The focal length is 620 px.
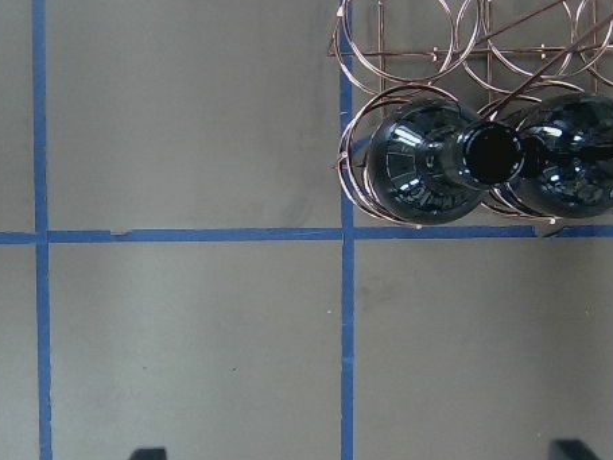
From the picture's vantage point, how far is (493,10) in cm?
49.6

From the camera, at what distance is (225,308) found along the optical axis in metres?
0.505

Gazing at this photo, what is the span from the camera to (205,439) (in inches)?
20.11

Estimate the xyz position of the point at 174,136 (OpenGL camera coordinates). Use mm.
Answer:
(-105, 74, -496)

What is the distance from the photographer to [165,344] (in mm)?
506

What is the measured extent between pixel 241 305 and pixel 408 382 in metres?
0.151

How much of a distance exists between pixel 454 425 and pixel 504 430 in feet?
0.138

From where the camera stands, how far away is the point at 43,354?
0.503 meters

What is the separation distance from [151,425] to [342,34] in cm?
35.1

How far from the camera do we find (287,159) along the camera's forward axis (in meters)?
0.499

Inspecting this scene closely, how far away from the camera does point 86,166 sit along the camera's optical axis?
496 millimetres

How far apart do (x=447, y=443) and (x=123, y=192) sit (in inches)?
13.17

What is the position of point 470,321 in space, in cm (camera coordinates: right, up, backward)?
(13.5, -7.5, -51.1)

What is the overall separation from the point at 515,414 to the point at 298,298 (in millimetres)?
204

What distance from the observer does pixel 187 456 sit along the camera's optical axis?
51.1 cm

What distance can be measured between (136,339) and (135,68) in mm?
216

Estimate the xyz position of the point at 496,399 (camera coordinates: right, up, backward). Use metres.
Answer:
(0.157, -0.140, -0.515)

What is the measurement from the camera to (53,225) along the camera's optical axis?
498mm
